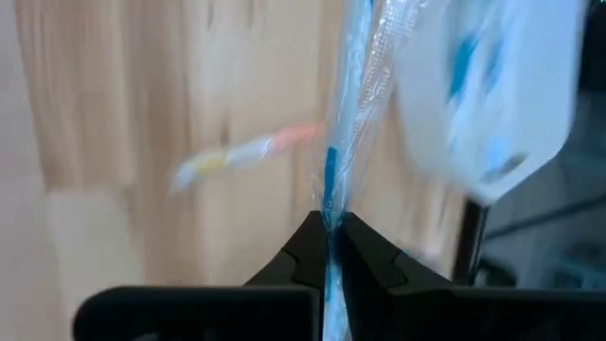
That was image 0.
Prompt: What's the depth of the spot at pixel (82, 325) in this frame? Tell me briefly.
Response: The spot at pixel (82, 325) sits about 3.7 cm away.

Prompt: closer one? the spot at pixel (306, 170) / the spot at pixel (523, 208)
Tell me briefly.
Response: Pretty sure it's the spot at pixel (306, 170).

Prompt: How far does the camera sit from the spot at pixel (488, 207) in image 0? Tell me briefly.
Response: Close to 39.3 cm.

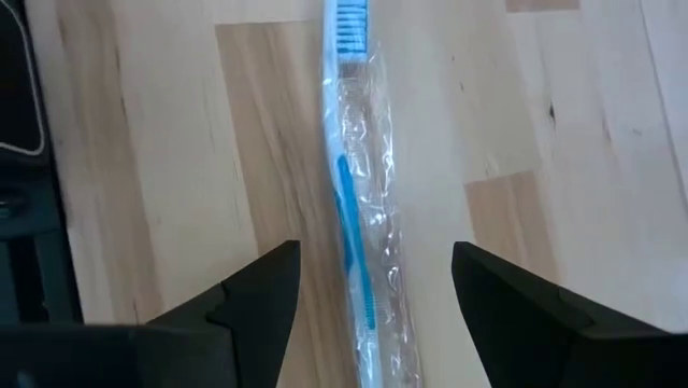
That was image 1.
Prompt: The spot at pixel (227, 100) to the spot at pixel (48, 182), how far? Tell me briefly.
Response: Close to 5.8 cm.

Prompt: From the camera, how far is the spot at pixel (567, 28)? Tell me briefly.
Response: Its depth is about 16.8 cm.

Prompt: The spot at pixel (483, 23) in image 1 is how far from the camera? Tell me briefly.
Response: It's 15.4 cm away.

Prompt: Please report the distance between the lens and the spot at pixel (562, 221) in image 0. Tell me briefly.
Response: That's 270.7 cm.

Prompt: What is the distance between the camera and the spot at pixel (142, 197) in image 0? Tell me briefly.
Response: Depth: 19.7 cm.

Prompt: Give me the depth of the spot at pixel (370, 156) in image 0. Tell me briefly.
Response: That's 28.5 cm.

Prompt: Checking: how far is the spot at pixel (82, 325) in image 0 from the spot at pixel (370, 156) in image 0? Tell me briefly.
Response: Roughly 26.6 cm in a straight line.

